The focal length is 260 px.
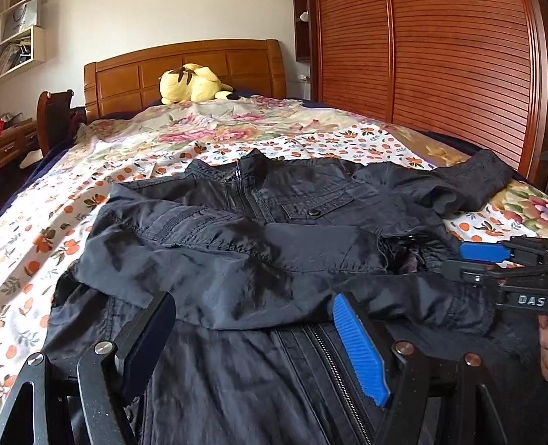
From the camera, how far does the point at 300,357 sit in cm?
16.3

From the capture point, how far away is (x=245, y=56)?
1.554 metres

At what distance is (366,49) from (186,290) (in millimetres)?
1323

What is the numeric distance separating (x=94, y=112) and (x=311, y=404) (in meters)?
1.860

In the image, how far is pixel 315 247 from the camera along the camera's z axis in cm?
27.3

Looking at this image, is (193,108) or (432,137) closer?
(432,137)

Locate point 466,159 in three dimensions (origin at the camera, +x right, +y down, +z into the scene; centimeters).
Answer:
(52.6, -17.3, 54.9)

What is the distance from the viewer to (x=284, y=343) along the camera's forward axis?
6.89 inches

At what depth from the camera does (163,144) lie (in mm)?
766

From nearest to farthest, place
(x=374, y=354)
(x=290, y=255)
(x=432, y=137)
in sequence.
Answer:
(x=374, y=354) < (x=290, y=255) < (x=432, y=137)

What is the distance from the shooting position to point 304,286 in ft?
0.731

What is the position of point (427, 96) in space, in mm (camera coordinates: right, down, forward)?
(604, -491, 791)

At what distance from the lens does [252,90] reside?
1.621 meters

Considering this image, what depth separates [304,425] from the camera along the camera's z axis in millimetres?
115

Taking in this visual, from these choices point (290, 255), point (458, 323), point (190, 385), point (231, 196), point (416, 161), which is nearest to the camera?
point (190, 385)

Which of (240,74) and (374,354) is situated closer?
(374,354)

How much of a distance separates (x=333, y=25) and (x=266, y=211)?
1430 millimetres

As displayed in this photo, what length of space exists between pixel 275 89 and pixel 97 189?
62.77 inches

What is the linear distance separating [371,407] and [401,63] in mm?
1181

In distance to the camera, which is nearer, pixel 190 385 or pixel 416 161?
pixel 190 385

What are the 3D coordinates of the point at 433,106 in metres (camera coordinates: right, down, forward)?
(0.616, -0.444, 0.779)

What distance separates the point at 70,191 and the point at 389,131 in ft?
2.981

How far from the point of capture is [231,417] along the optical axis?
0.392ft
